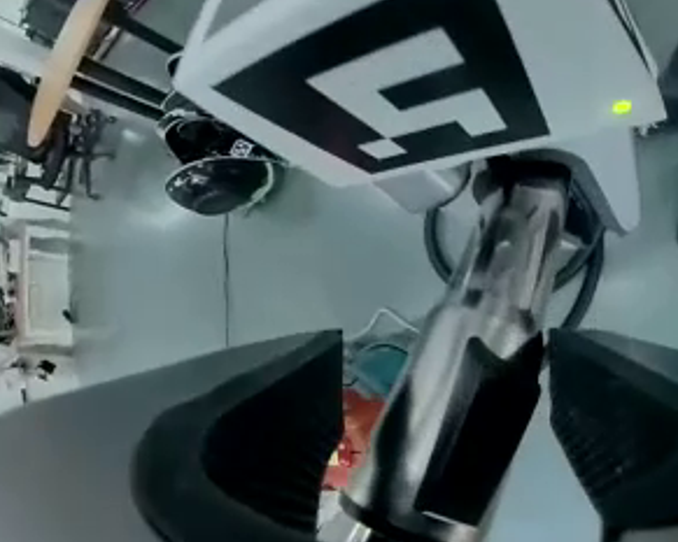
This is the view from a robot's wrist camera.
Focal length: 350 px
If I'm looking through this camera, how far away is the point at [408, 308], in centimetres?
Roughly 109.5 cm.

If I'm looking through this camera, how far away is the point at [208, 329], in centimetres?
Roughly 173.0 cm.

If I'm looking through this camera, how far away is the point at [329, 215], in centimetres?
Roughly 126.9 cm.

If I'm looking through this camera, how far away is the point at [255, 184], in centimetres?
Roughly 128.0 cm.

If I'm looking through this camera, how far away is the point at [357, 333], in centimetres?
Roughly 120.6 cm.

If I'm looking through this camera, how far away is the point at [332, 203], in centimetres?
Roughly 126.1 cm.

